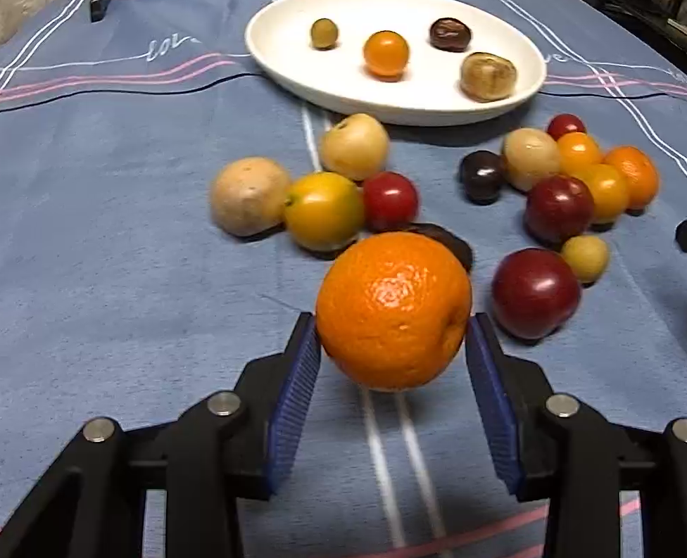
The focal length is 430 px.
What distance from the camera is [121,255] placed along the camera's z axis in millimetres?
206

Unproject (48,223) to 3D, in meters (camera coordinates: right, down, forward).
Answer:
(-0.177, -0.025, 0.213)

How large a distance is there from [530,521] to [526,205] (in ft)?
0.522

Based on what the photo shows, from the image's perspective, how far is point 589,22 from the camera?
0.467 meters

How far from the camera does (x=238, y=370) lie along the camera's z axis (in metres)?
0.175

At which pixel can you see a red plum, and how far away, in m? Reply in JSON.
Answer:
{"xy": [536, 291], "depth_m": 0.168}

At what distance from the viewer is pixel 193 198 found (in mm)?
233

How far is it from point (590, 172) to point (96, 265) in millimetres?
282

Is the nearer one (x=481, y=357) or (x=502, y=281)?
(x=481, y=357)

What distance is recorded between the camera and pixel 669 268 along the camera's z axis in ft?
0.702

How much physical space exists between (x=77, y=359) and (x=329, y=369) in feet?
0.378

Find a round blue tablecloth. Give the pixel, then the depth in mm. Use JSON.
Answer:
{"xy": [39, 223], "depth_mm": 213}

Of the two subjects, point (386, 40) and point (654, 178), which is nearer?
point (654, 178)

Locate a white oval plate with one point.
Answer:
(292, 60)

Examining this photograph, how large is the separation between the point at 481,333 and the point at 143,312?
0.499 feet

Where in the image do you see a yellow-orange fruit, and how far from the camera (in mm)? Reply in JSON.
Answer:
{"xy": [323, 210], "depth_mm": 194}

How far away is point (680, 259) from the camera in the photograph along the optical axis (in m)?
0.219

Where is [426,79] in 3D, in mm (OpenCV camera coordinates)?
(66, -161, 321)

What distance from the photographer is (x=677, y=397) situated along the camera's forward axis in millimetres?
158

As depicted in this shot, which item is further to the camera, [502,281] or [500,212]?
[500,212]

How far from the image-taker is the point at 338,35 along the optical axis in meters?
0.335
